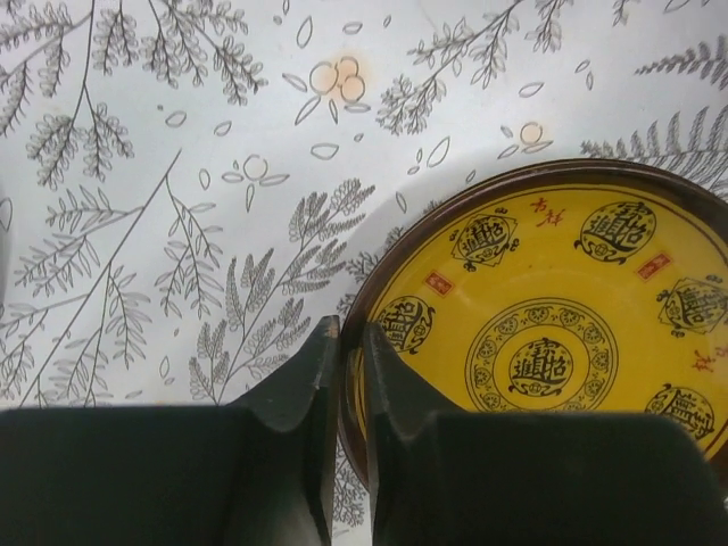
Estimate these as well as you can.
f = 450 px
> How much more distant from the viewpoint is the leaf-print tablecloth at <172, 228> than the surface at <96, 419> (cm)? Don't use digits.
Twelve centimetres
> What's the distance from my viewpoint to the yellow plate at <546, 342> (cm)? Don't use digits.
Sixteen centimetres
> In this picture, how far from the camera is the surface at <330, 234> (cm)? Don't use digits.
Sixteen centimetres
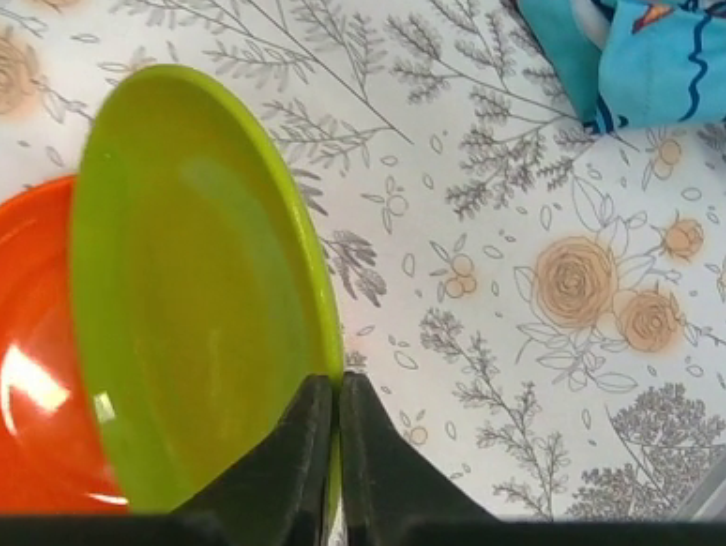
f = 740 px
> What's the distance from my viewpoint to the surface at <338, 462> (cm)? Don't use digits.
Twelve centimetres
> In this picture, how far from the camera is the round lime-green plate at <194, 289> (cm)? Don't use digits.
Twenty centimetres
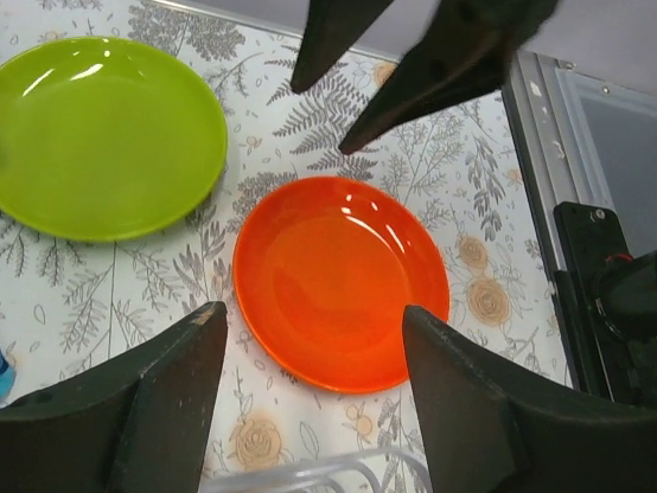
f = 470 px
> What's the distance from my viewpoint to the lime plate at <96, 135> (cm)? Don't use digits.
Thirty centimetres
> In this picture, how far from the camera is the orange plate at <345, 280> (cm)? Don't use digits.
Thirty-two centimetres
